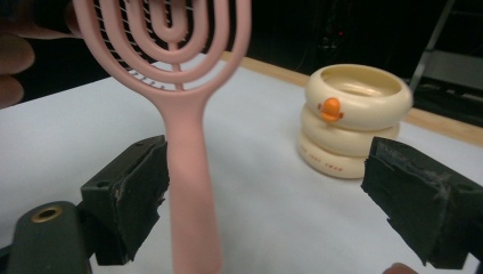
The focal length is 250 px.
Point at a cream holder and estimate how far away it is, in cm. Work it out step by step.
Position in the image: (359, 97)
Edges: (306, 91), (411, 104)
Apparent span = sqrt((411 - 306)^2 + (104 - 91)^2) = 106 px
Real span: about 9.8 cm
Distance = focal length * real span / apparent span = 250 * 9.8 / 106 = 23.1 cm
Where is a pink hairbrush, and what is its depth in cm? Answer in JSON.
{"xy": [138, 31], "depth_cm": 11.2}
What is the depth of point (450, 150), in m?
0.313
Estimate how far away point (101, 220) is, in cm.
6.4
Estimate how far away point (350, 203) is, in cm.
24.7
